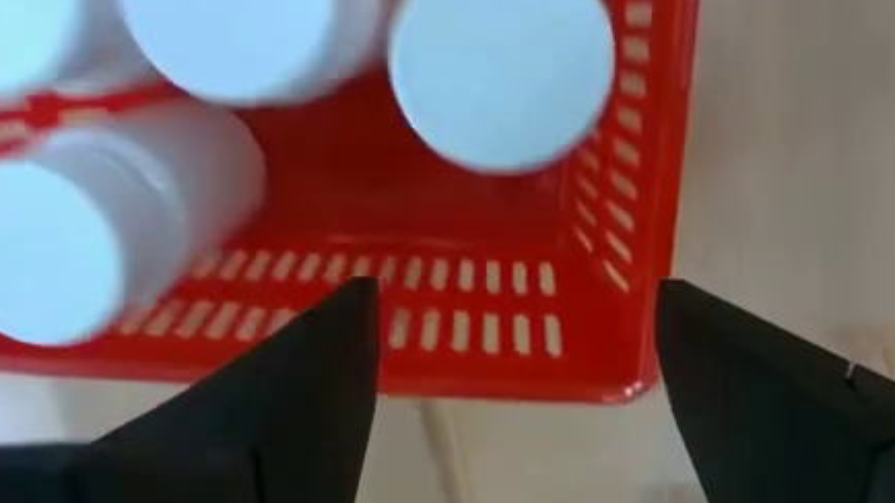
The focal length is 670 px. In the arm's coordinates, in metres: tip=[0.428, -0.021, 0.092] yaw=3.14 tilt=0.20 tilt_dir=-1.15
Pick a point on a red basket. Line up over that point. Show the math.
Red basket: pixel (520, 260)
Going straight down, the gripper lands at: (520, 211)
Error right in the image: about 0.000 m
Error up in the image: about -0.013 m
Image right, in the arm's axes = (cos(yaw), sin(yaw)) = (cos(3.14), sin(3.14)) = (-1.000, 0.002)
Image up, in the arm's axes = (-sin(yaw), cos(yaw)) = (-0.002, -1.000)
Move = error right * image right + error up * image up = 0.000 * (-1.000, 0.002) + (-0.013) * (-0.002, -1.000) = (0.000, 0.013) m
Goal = tip + move = (0.428, -0.021) + (0.000, 0.013) = (0.428, -0.008) m
Length of the move = sqrt(0.000^2 + 0.013^2) = 0.013 m
Lined up before the move (within 0.02 m)? 0.013 < 0.02, so yes
